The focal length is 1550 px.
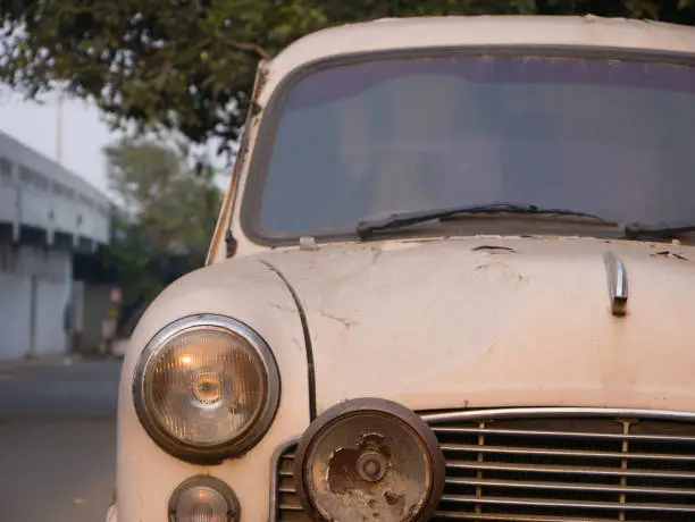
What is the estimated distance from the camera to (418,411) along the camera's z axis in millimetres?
2936

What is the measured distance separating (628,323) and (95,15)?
11583mm

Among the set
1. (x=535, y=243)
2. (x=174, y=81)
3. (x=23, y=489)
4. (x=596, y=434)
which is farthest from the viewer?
(x=174, y=81)

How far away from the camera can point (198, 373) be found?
9.62 ft

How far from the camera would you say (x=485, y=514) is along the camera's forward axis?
291 cm

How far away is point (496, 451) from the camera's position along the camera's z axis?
290 centimetres

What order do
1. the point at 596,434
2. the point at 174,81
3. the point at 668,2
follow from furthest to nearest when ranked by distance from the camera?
the point at 174,81 > the point at 668,2 > the point at 596,434

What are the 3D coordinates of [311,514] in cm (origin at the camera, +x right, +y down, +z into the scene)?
(-7, 47, 286)

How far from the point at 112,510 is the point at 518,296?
1.02 m

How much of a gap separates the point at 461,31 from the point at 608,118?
63 centimetres

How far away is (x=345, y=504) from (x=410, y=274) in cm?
63

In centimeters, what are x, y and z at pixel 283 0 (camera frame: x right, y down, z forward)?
(-54, -218, 1296)

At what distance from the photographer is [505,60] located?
447cm

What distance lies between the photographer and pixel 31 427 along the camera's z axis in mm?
15352

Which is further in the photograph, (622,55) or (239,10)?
(239,10)

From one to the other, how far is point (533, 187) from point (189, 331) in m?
1.32

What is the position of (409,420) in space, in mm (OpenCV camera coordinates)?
(114, 293, 2844)

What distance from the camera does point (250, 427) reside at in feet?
9.66

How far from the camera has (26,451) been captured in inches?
503

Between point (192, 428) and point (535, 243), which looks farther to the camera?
point (535, 243)

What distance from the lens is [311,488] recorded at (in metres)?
2.86

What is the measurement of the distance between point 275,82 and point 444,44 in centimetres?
51

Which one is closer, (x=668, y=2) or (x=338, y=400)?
(x=338, y=400)
